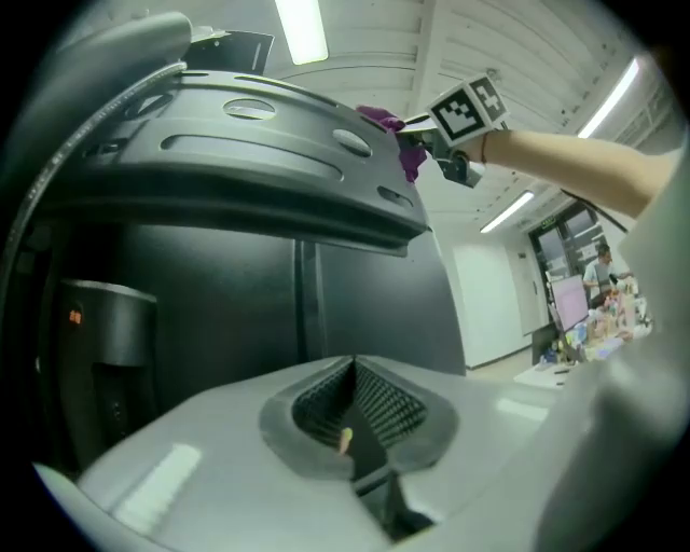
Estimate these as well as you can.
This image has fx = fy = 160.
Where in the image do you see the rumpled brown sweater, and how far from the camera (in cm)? I don't see the rumpled brown sweater anywhere in the frame.
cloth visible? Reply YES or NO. YES
